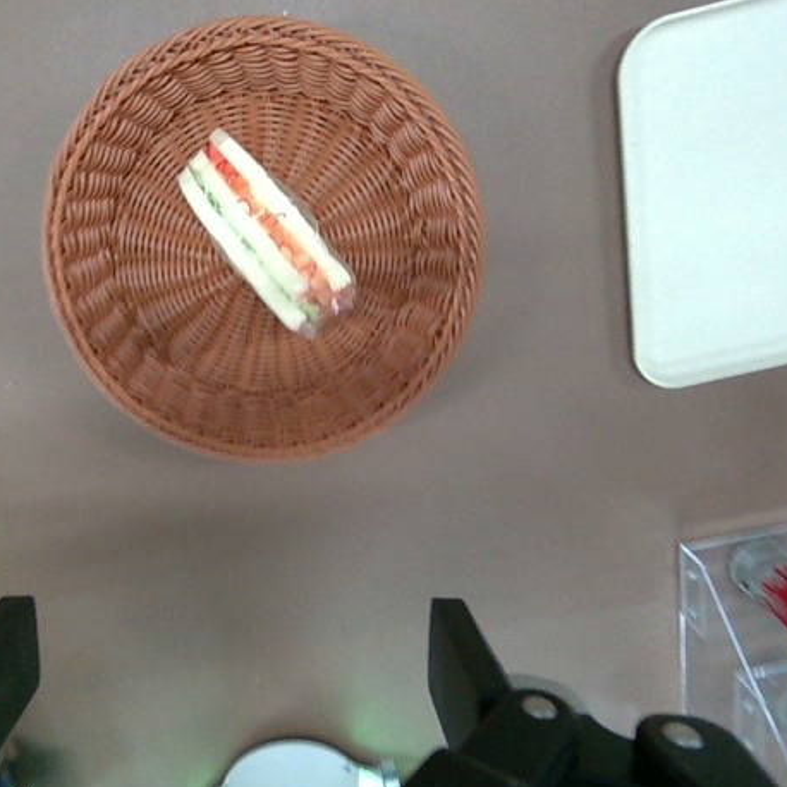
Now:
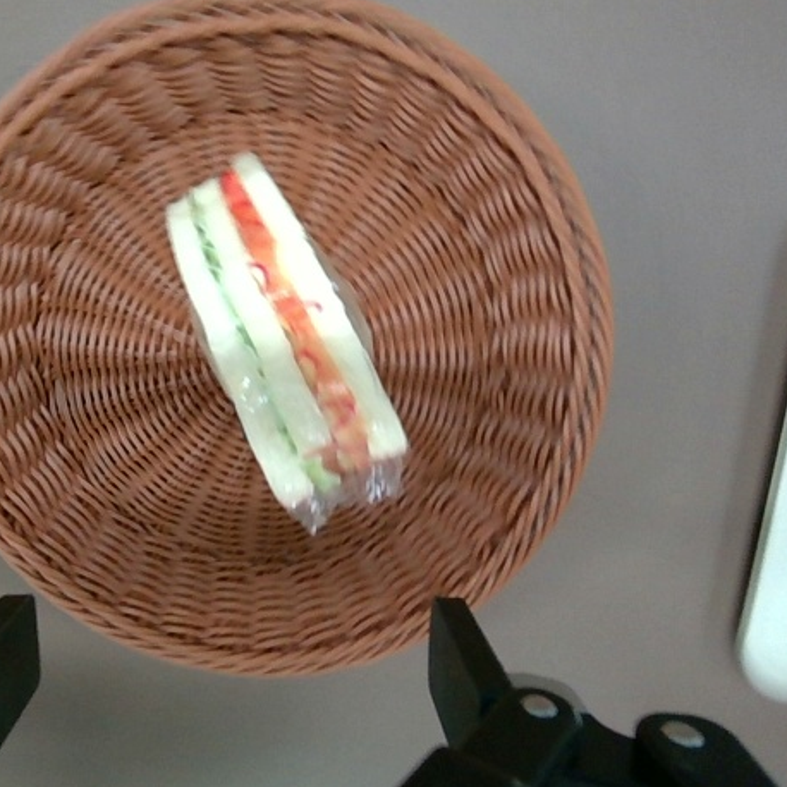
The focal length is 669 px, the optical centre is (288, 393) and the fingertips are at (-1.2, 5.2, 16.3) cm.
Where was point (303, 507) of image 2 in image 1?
[303, 328]
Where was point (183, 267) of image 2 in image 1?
[197, 212]
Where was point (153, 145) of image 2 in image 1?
[155, 138]
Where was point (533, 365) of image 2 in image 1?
[436, 212]
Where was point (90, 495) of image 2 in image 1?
[179, 377]
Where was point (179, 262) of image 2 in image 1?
[194, 209]
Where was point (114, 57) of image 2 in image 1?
[121, 96]
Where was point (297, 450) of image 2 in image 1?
[291, 298]
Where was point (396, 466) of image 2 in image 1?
[347, 292]
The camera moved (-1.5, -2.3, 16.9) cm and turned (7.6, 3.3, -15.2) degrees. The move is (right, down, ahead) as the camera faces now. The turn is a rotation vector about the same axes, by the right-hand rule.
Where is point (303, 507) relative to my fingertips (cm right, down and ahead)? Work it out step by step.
In image 1: (303, 328)
Lens distortion: small
With the camera's turn undone = (303, 328) rotated by (-7.6, -3.3, 15.2) degrees = (270, 417)
Shift in y = 417 - 507 = -90 px
Pixels from centre = 417 - 393 = 24 px
Depth = (focal length * move down - pixels from centre * move ahead) / shift = (669 * (-2.3) - 24 * 16.9) / (-90) = (-1538.7 - 405.6) / (-90) = -1944.3 / (-90) = 21.6 cm
Right of the camera = (x - centre x) * depth / focal length = (303 - 288) * 21.6 / 669 = 0.5 cm
Down from the camera = (y - centre y) * depth / focal length = (507 - 393) * 21.6 / 669 = 3.7 cm
From the fingertips = (right, down, depth) - fingertips = (0.5, 3.7, 21.6) - (-1.2, 5.2, 16.3) = (1.7, -1.5, 5.3) cm
Would the fingertips close on that exact spot? no
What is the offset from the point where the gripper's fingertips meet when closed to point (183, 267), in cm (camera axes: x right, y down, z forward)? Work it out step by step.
In image 1: (197, 212)
Lens distortion: small, but the parallax is too slight for a reliable depth
Depth by eye: about 26.1 cm
Right of the camera = (x - centre x) * depth / focal length = (183 - 288) * 26.1 / 669 = -4.1 cm
Down from the camera = (y - centre y) * depth / focal length = (267 - 393) * 26.1 / 669 = -4.9 cm
From the fingertips = (right, down, depth) - fingertips = (-4.1, -4.9, 26.1) - (-1.2, 5.2, 16.3) = (-2.9, -10.1, 9.8) cm
Would the fingertips close on that exact spot? no
